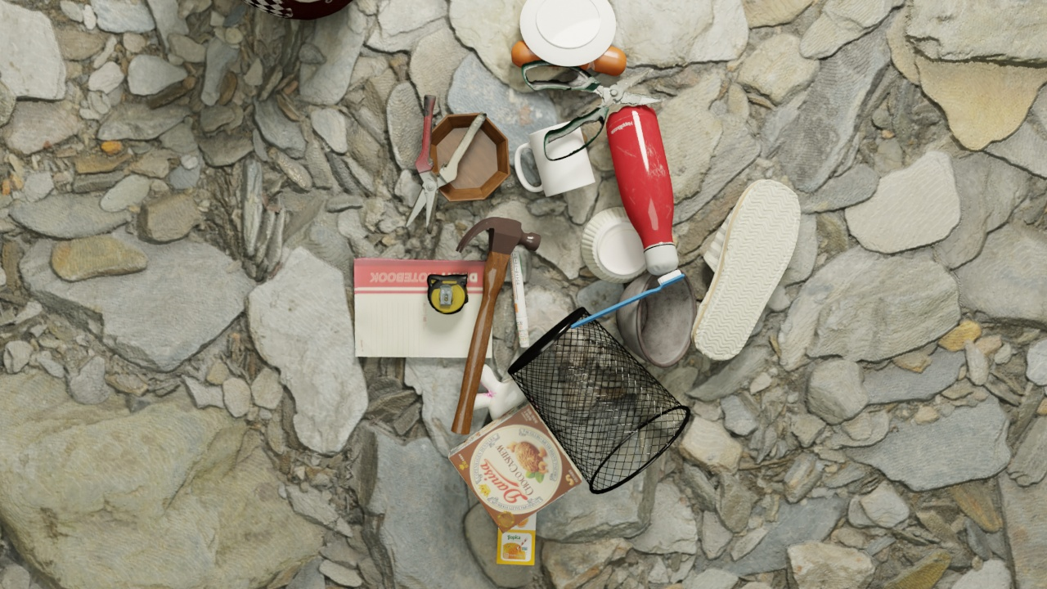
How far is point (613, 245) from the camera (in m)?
1.06
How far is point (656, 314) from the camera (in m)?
1.05
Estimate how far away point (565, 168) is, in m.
1.04
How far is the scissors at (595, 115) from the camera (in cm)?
102.3
